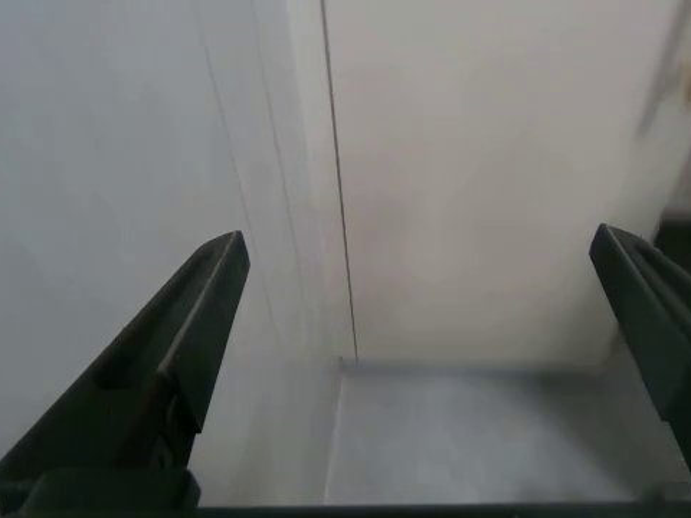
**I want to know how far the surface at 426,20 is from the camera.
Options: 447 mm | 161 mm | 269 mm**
447 mm

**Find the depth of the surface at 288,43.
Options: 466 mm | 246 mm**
466 mm

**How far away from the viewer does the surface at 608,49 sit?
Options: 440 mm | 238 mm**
440 mm

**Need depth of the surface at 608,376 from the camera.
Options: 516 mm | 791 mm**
791 mm

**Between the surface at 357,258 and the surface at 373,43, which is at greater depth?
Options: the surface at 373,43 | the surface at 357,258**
the surface at 357,258

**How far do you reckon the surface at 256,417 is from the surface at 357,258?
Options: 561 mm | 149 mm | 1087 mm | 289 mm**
289 mm

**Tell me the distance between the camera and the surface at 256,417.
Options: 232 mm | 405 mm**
405 mm

